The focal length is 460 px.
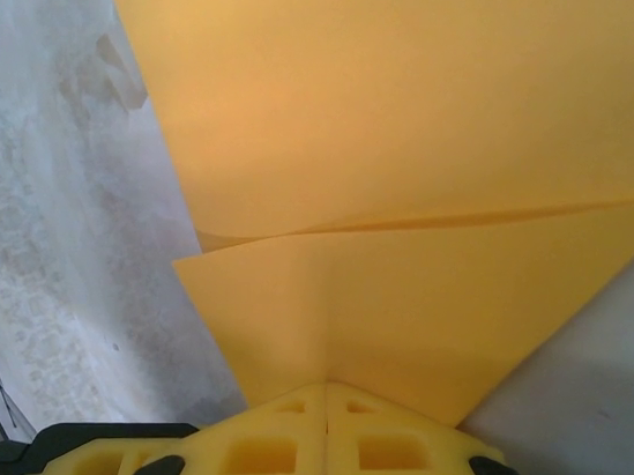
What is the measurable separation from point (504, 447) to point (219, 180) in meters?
0.074

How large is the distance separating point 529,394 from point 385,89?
0.158ft

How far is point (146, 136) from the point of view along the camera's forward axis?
0.388ft

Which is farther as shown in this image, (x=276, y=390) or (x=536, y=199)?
(x=276, y=390)

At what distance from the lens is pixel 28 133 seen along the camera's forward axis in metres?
0.185

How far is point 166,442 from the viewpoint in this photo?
4.51 inches

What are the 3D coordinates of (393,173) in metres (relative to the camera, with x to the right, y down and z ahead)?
(0.012, -0.010, 0.069)

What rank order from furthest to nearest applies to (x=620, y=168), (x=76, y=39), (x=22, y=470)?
(x=76, y=39) → (x=22, y=470) → (x=620, y=168)

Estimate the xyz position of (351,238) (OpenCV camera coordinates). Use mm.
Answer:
(6, 0, 78)

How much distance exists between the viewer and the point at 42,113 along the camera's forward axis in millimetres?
168

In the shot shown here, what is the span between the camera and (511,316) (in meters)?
0.062

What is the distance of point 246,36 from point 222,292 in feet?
0.194

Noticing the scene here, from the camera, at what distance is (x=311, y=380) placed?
0.097 metres

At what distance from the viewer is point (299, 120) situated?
0.259 feet

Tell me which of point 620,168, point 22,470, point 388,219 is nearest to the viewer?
point 620,168

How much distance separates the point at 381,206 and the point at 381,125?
0.013 metres

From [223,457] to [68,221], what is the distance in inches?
5.86

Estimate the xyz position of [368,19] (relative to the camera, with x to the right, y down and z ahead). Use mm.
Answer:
(7, -31, 64)

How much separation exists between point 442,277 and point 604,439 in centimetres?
2.9

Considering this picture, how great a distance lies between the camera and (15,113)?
0.190 meters

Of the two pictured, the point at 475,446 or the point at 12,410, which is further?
the point at 12,410

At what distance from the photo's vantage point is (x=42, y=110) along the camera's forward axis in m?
0.167
